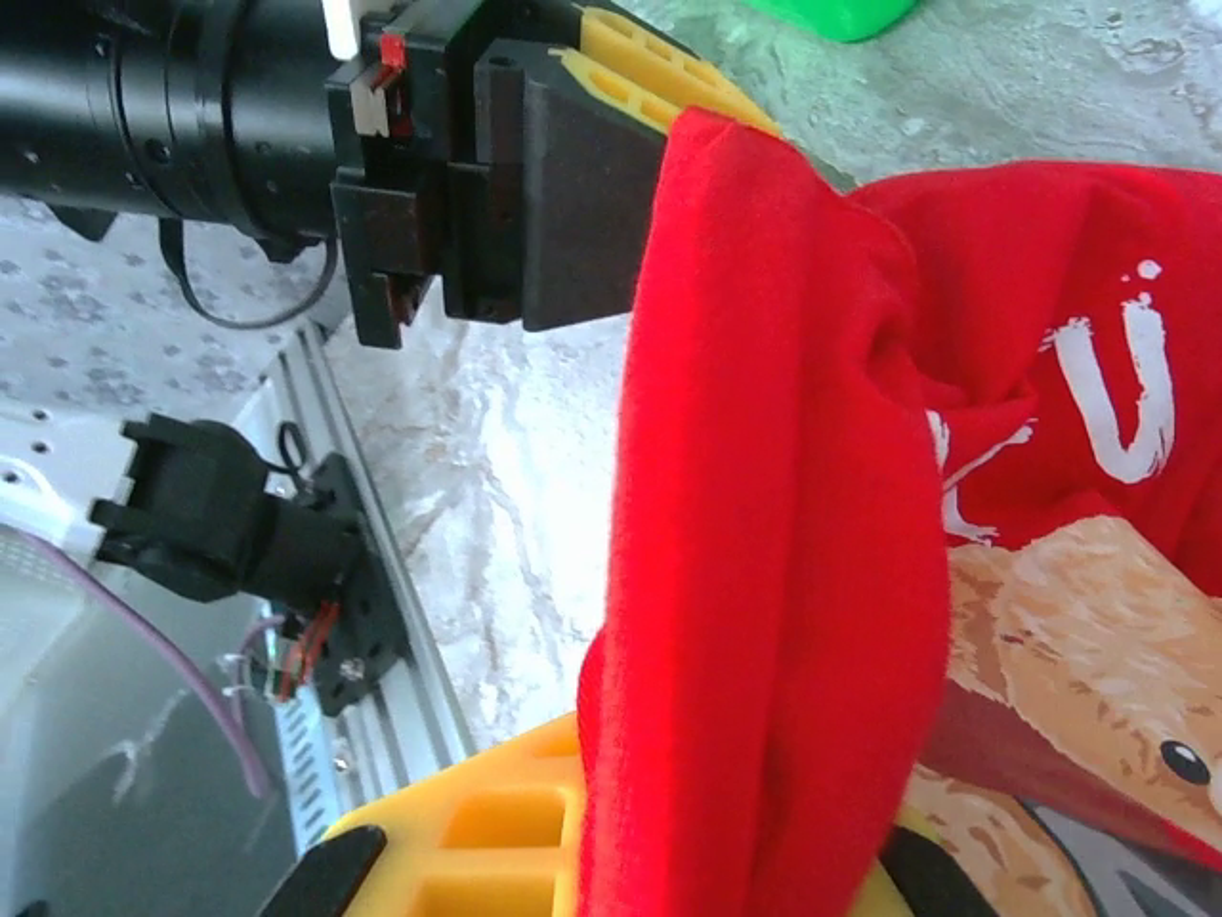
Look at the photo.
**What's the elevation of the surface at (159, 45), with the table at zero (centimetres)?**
25.4 cm

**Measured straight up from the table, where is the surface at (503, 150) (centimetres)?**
20.3 cm

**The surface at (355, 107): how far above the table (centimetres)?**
23.0 cm

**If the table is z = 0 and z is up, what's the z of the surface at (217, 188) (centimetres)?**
23.1 cm

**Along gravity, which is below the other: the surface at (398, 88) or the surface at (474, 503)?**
the surface at (474, 503)

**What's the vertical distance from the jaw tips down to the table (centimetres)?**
19.3 cm

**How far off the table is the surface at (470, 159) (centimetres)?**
20.5 cm

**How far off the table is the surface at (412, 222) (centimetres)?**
20.9 cm

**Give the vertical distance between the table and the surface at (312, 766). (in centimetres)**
0.0 cm

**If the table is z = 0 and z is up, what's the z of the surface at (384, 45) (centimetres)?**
22.9 cm

